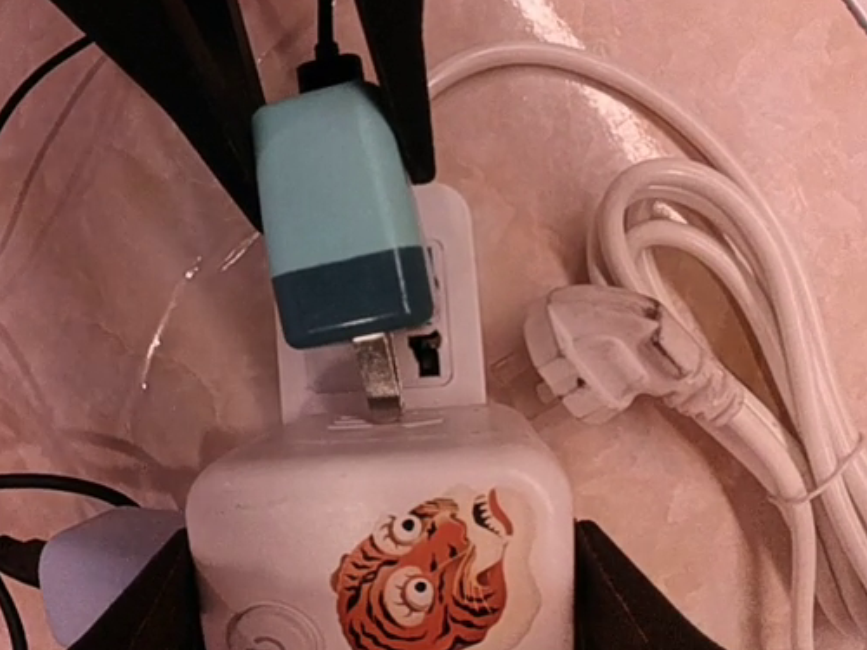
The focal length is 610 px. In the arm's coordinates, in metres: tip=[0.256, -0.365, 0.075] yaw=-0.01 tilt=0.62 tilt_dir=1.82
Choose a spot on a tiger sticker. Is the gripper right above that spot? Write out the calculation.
Tiger sticker: pixel (436, 590)
Going straight down, the gripper lands at: (386, 557)
Offset right in the picture ≈ 0.010 m
Offset up in the picture ≈ 0.002 m
Picture right, in the arm's axes = (cos(yaw), sin(yaw)) = (cos(-0.01), sin(-0.01)) = (1.000, -0.010)
Picture up, in the arm's axes = (-sin(yaw), cos(yaw)) = (0.010, 1.000)
Move = offset right × picture right + offset up × picture up = 0.010 × (1.000, -0.010) + 0.002 × (0.010, 1.000) = (0.010, 0.002) m
Goal = tip + move = (0.256, -0.365) + (0.010, 0.002) = (0.266, -0.363) m
Length of the move = √(0.010² + 0.002²) = 0.010 m
Lined up (within 0.02 m)? 0.010 < 0.02, so yes
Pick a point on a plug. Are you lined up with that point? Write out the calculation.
Plug: pixel (606, 347)
Going straight down, the gripper lands at: (386, 557)
Offset right in the picture ≈ 0.044 m
Offset up in the picture ≈ 0.033 m
Picture right, in the arm's axes = (cos(yaw), sin(yaw)) = (cos(-0.01), sin(-0.01)) = (1.000, -0.010)
Picture up, in the arm's axes = (-sin(yaw), cos(yaw)) = (0.010, 1.000)
Move = offset right × picture right + offset up × picture up = 0.044 × (1.000, -0.010) + 0.033 × (0.010, 1.000) = (0.044, 0.033) m
Goal = tip + move = (0.256, -0.365) + (0.044, 0.033) = (0.300, -0.332) m
Length of the move = √(0.044² + 0.033²) = 0.055 m
Lined up (within 0.02 m)? 0.055 ≥ 0.02, so no
